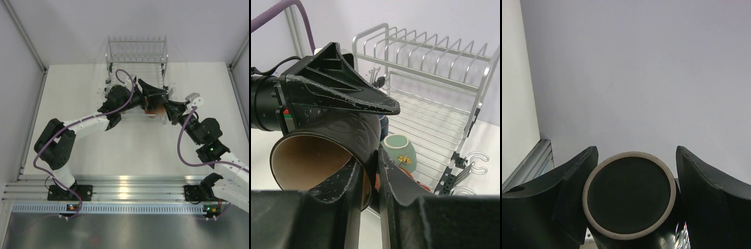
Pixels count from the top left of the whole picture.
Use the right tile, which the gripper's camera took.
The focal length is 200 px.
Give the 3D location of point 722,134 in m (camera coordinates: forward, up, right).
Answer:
(0.691, -0.035, 0.334)

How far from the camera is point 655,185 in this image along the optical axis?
0.358 feet

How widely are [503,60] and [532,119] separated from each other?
0.195 m

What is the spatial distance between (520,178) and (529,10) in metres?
0.442

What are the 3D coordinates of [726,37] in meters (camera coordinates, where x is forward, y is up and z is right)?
(0.561, 0.249, 0.284)

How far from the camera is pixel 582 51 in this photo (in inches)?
23.19

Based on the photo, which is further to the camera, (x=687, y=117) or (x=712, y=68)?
(x=687, y=117)

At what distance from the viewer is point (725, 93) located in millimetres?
629

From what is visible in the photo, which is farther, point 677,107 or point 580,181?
point 677,107

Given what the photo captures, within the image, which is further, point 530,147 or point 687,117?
point 687,117

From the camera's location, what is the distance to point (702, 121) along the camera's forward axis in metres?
0.672

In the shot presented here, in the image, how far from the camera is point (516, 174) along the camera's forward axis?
0.539 metres

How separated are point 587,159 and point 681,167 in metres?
0.060

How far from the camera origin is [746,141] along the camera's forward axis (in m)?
0.700

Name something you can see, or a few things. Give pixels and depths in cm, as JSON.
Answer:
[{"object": "black mug", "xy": [629, 194], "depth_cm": 10.7}]

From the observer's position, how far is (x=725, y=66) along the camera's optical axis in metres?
0.594

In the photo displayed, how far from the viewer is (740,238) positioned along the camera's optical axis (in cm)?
6.0

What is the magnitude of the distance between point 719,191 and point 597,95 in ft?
1.967
